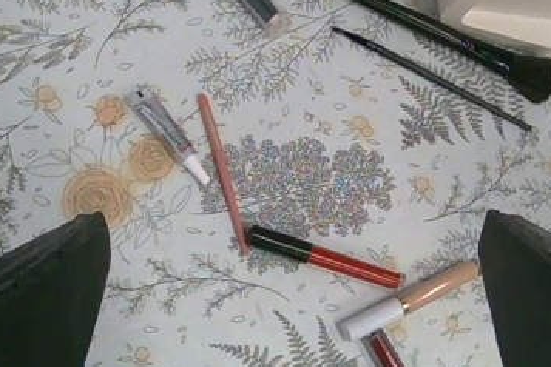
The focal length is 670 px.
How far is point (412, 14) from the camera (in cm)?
48.1
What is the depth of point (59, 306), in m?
0.121
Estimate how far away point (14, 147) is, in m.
0.387
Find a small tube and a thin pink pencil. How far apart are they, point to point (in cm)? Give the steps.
Small tube: pixel (147, 107), depth ≈ 40.7 cm
Thin pink pencil: pixel (206, 107), depth ≈ 42.5 cm
Gap in the image plane ≈ 3.4 cm
Depth gap = 42.5 − 40.7 = 1.8 cm
Distance = √(gap in the image plane² + depth gap²) = √(3.4² + 1.8²) = 3.8 cm
